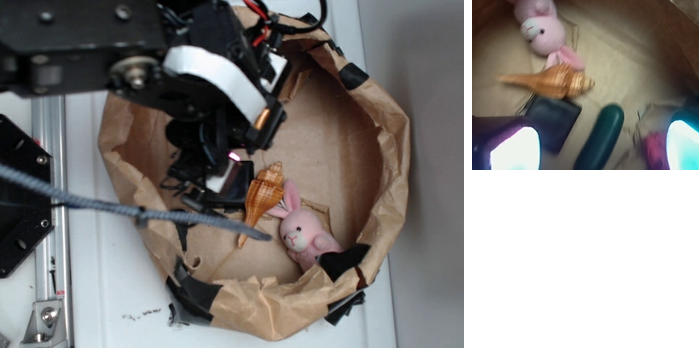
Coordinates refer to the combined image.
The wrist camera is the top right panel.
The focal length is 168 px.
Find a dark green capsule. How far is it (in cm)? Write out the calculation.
Position in the image: (598, 141)
Opposite edges: (588, 138), (612, 150)
Span in pixels = √((612 - 588)² + (150 - 138)²) = 27 px
Physical span ≈ 2.4 cm
Depth = focal length · physical span / span in pixels = 168 · 2.4 / 27 = 14.9 cm
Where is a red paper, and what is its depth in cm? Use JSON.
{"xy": [652, 154], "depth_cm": 14.0}
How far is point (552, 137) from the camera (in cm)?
14.4
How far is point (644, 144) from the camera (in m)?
0.153
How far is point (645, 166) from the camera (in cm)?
16.6
